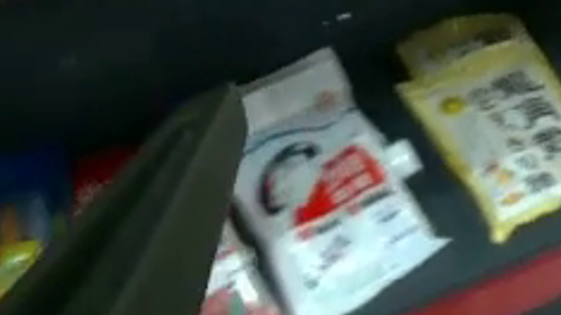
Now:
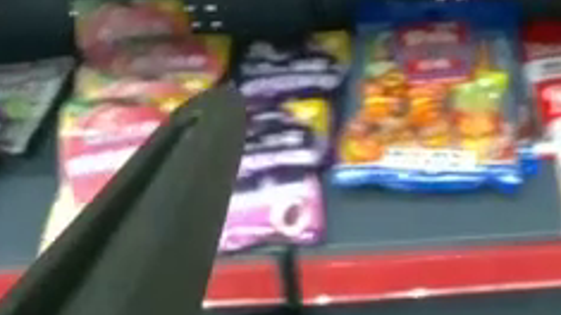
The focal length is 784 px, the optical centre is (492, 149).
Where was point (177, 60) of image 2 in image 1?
out of view
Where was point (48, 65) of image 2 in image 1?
out of view
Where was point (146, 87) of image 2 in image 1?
out of view
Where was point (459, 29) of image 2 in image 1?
out of view
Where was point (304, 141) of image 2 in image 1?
out of view
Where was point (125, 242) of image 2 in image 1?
on the gripper
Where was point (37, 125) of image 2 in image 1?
out of view
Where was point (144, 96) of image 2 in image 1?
out of view
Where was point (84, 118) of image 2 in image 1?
out of view
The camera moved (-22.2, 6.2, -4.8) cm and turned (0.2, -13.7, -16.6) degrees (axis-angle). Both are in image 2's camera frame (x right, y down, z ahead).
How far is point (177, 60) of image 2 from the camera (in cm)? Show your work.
Match in image 1: out of view, so can't triangulate
Estimated depth ≈ 76.4 cm
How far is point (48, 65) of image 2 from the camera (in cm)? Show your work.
Match in image 1: out of view, so can't triangulate
Estimated depth ≈ 78.4 cm
